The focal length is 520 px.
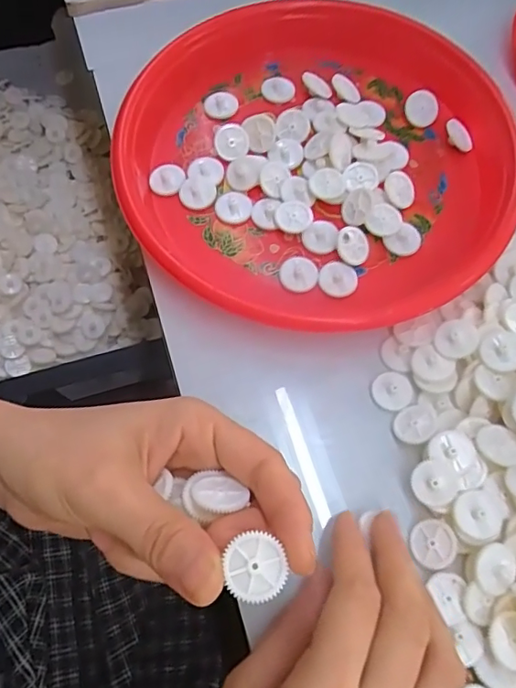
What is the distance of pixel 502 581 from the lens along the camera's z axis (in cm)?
23.3

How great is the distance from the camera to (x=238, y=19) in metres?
0.342

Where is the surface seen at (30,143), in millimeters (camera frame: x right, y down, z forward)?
(-253, -223, 583)

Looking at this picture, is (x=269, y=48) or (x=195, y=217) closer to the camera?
(x=195, y=217)

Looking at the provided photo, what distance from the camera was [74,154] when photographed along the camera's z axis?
562mm

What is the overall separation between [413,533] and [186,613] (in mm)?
159

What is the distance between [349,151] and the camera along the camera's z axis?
12.79 inches

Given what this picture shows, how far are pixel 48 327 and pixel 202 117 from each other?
247 mm

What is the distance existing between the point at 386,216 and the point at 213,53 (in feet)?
0.531

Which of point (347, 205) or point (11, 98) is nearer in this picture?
point (347, 205)

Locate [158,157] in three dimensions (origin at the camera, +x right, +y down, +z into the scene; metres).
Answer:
(-0.063, -0.118, 0.332)

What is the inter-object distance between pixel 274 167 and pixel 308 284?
0.079 m

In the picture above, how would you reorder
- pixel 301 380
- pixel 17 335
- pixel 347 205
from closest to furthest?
pixel 301 380 < pixel 347 205 < pixel 17 335

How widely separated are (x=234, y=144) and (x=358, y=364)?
158 millimetres

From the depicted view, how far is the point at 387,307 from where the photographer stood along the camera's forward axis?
265 millimetres

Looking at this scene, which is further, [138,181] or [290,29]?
[290,29]

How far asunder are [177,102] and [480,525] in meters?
0.306

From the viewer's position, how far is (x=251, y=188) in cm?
31.9

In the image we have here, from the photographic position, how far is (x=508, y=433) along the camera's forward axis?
0.833 feet

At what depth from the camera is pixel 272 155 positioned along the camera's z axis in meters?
0.326

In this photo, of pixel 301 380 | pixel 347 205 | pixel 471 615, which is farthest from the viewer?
pixel 347 205

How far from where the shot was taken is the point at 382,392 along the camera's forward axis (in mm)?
278

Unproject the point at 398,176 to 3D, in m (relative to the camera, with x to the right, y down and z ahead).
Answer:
(0.086, -0.103, 0.321)
